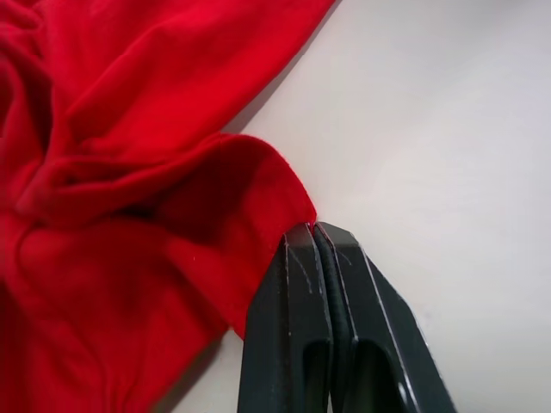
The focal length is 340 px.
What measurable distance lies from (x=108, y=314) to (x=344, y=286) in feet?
0.265

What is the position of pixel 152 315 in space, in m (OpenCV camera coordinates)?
(-0.039, 0.035, 0.107)

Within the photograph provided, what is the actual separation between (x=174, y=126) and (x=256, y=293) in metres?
0.075

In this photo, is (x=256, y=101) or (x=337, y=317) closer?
(x=337, y=317)

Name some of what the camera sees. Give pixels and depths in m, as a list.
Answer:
- hem (293, 193): 0.099 m

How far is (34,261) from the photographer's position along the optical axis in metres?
0.108

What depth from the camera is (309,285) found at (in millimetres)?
66

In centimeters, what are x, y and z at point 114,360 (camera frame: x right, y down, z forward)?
(-5.1, 4.9, 10.7)

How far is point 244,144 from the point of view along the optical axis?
0.336 ft

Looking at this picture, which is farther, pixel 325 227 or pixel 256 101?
pixel 256 101

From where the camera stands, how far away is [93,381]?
0.107 meters

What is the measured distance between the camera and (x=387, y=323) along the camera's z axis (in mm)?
60

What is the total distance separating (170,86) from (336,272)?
0.096 metres

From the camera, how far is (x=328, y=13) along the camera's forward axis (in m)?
0.127

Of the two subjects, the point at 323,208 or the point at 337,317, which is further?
the point at 323,208

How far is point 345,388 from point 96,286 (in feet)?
0.275

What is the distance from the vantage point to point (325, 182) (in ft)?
0.363

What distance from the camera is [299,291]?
0.065 metres
